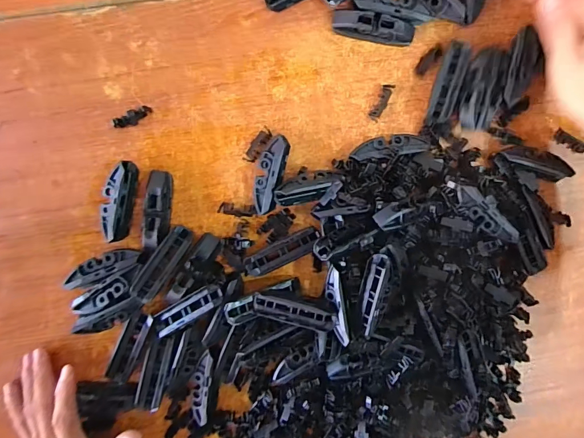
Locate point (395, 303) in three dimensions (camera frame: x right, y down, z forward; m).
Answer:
(0.091, 0.074, 0.340)

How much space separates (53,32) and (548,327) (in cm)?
53.9

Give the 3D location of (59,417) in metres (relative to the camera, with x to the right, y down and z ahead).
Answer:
(-0.199, 0.170, 0.346)

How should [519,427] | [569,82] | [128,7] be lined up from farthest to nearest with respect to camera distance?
1. [519,427]
2. [128,7]
3. [569,82]

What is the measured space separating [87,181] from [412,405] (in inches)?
14.52

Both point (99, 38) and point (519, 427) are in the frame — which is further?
point (519, 427)

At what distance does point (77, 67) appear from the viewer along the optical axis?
34.2 centimetres

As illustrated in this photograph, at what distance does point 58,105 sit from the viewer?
35.3 cm

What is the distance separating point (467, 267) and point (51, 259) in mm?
379

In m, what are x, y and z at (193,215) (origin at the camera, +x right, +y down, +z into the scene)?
(-0.091, -0.004, 0.365)

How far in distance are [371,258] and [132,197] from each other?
0.723ft

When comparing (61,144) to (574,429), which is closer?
(61,144)

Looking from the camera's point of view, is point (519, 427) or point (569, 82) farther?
point (519, 427)

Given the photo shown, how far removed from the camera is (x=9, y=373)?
38.8 cm

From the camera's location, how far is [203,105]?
0.350 metres

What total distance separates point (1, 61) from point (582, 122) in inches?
19.10

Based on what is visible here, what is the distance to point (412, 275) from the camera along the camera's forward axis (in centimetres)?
33.9

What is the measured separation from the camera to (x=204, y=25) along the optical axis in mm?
343

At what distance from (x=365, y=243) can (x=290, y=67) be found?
17.2cm

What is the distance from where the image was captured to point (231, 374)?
14.60 inches

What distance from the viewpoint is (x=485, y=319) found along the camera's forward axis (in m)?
0.356

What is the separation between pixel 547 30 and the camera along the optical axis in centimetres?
28.0

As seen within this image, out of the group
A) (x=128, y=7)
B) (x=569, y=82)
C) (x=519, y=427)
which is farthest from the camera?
(x=519, y=427)
